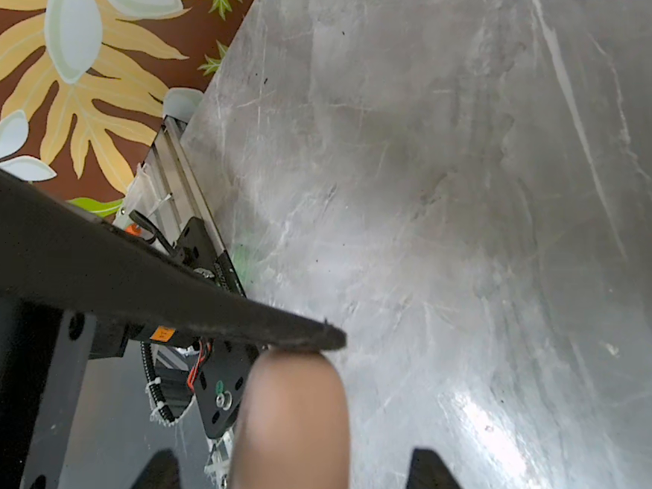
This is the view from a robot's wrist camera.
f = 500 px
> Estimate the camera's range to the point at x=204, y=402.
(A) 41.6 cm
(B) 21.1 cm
(A) 41.6 cm
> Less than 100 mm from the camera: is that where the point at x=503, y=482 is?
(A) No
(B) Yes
(A) No
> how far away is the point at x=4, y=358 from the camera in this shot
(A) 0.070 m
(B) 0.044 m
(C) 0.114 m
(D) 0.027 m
(C) 0.114 m
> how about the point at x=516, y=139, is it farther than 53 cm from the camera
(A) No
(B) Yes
(A) No
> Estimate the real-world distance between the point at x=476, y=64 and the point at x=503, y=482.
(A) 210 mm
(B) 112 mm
(A) 210 mm
